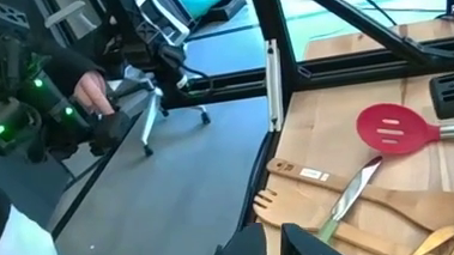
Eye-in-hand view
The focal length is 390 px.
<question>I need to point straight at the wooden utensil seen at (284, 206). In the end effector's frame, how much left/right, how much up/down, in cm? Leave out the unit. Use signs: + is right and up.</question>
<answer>[+5.0, -17.0]</answer>
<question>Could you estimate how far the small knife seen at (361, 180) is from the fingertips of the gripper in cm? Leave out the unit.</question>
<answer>41.6</answer>
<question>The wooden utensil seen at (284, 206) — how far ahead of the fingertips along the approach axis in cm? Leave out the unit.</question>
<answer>37.0</answer>
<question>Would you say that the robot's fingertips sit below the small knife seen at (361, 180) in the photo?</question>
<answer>yes</answer>
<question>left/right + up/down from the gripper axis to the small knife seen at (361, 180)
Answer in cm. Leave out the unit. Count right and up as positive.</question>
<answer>[+14.7, -13.1]</answer>
